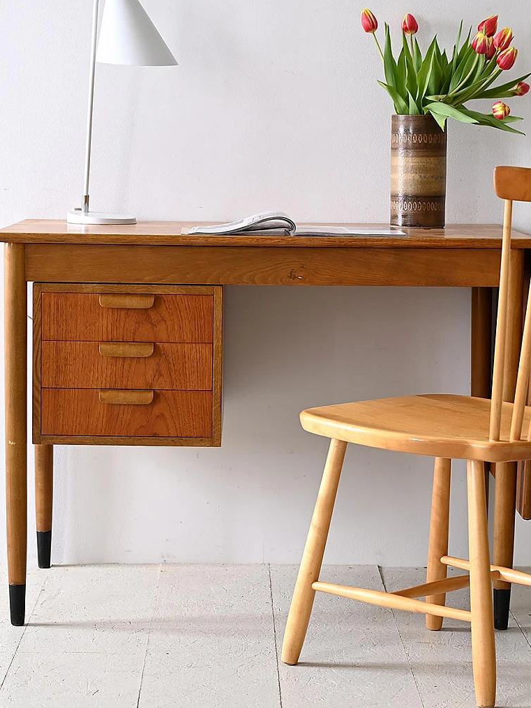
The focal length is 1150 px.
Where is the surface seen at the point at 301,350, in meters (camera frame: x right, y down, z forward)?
(0.08, -0.01, 2.64)

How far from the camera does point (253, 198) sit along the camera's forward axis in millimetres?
2602

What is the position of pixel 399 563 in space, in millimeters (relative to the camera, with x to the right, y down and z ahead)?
(314, 490, 2688)

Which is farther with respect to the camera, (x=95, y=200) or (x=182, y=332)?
(x=95, y=200)

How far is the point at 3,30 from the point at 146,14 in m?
0.35

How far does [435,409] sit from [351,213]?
64 centimetres

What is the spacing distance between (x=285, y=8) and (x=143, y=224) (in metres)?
0.58

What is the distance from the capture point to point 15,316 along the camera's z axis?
220cm

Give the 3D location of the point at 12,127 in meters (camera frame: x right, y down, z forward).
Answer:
(-0.56, -0.50, 2.57)

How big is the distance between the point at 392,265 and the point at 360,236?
0.08 metres

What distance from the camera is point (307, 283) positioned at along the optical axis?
7.13ft

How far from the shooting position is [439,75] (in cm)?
239

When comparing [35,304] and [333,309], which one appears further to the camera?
[333,309]

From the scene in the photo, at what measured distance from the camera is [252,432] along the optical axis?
2.66m

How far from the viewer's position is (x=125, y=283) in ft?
7.17

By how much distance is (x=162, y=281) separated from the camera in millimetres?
2181

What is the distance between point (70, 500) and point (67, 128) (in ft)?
2.77

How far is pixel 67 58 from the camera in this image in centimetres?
255

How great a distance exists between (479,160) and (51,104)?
959 mm

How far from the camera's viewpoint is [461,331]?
2647 mm
